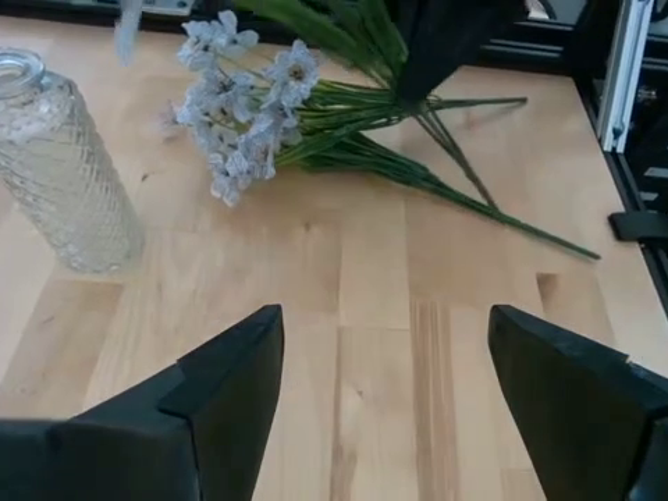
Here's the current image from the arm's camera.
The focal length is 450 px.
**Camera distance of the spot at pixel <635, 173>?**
Roughly 21.6 in from the viewpoint.

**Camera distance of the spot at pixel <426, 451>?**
Roughly 9.8 in from the viewpoint.

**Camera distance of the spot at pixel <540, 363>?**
Roughly 3.3 in from the viewpoint.

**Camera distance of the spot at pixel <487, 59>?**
Roughly 18.0 in from the viewpoint.

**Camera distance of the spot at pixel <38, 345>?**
Roughly 10.6 in from the viewpoint.

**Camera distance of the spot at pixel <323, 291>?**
Roughly 11.9 in from the viewpoint.

